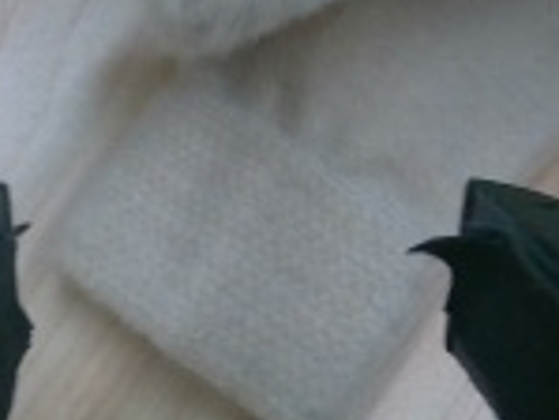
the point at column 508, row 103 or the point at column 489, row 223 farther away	the point at column 508, row 103
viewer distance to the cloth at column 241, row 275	0.170 meters
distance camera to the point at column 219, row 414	0.177 meters
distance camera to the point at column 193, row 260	0.170 meters
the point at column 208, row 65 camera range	0.193 meters
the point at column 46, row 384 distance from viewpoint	0.172 meters
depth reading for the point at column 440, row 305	0.195 meters
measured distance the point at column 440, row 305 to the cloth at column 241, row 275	0.052 meters
